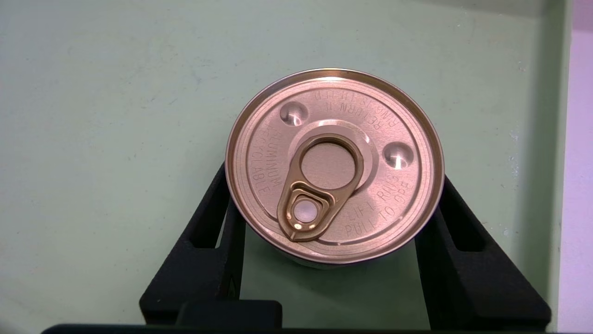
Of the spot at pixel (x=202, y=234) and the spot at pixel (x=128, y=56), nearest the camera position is the spot at pixel (x=202, y=234).
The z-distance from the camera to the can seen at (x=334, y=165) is 3.7 inches.
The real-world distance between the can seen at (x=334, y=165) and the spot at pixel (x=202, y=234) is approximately 1.8 inches.
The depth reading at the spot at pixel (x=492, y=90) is 5.5 inches.
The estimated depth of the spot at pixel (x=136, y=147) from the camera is 5.8 inches.
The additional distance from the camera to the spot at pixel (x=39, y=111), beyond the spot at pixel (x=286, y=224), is 3.1 inches.
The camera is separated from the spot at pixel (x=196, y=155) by 5.6 inches.
